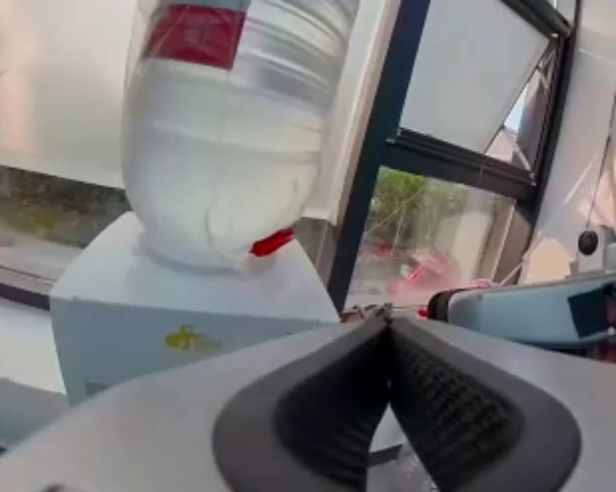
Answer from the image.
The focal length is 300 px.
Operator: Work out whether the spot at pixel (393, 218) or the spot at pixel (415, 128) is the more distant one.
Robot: The spot at pixel (393, 218) is further.
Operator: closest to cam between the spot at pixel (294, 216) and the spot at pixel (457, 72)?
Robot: It looks like the spot at pixel (294, 216) is nearer.
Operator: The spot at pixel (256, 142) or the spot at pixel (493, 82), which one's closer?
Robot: The spot at pixel (256, 142) is closer to the camera.
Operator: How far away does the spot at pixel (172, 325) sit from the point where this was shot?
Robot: That's 28.9 cm.
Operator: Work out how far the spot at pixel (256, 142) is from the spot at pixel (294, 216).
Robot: ~12.0 cm
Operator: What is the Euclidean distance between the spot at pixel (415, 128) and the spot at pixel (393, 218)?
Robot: Roughly 43.5 cm.
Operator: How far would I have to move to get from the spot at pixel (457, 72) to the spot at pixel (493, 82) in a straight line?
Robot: I'd say 21.5 cm.
